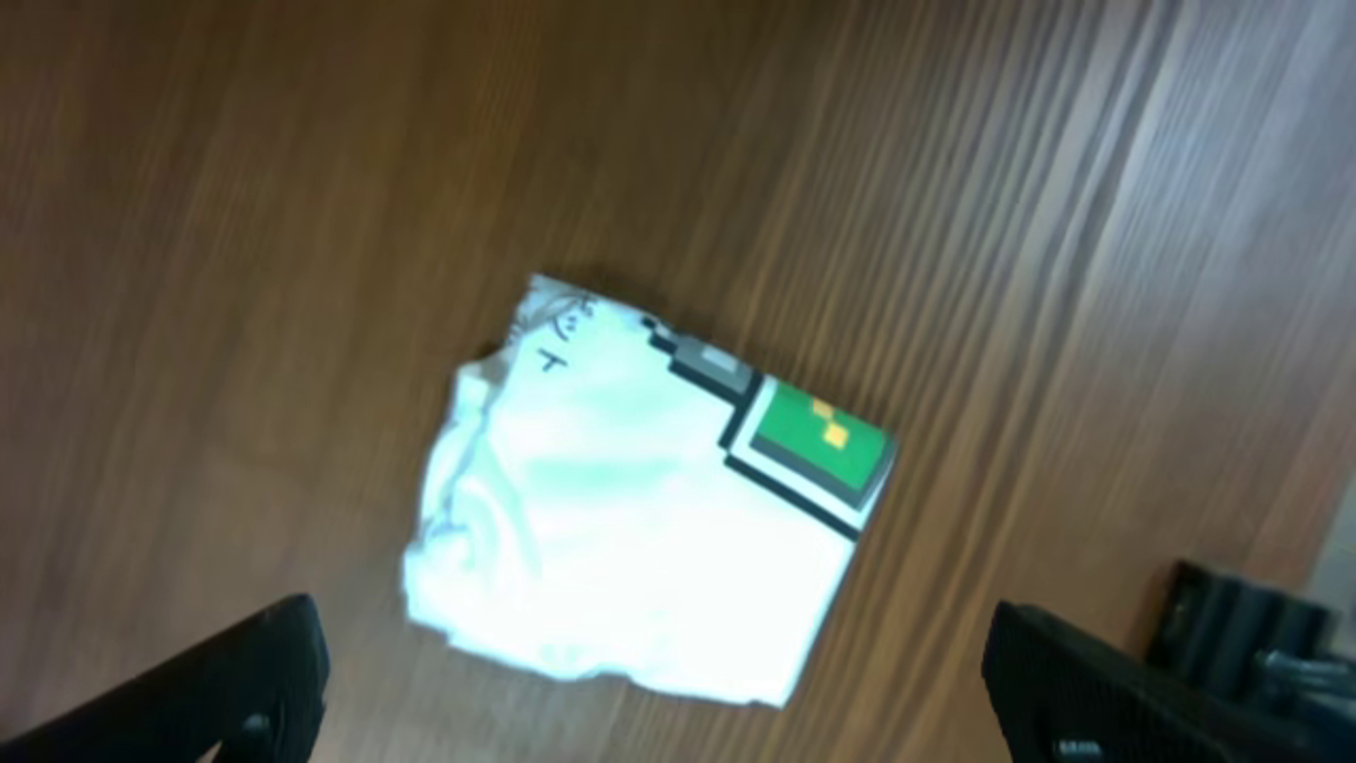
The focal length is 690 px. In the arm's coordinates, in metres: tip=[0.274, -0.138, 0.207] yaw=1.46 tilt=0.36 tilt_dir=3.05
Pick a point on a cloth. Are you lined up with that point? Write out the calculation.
Cloth: pixel (651, 488)
Where the gripper would land: (677, 433)
Gap right in the picture: about -0.011 m
Gap up in the picture: about -0.022 m
Picture right, in the arm's axes = (cos(yaw), sin(yaw)) = (cos(1.46), sin(1.46)) = (0.111, 0.994)
Picture up, in the arm's axes = (-sin(yaw), cos(yaw)) = (-0.994, 0.111)
Move = gap right * picture right + gap up * picture up = -0.011 * (0.111, 0.994) + (-0.022) * (-0.994, 0.111) = (0.021, -0.013) m
Goal = tip + move = (0.274, -0.138) + (0.021, -0.013) = (0.295, -0.151) m
Distance to move = sqrt(0.021^2 + (-0.013)^2) = 0.025 m
Lined up (within 0.02 m)? 0.025 >= 0.02, so no
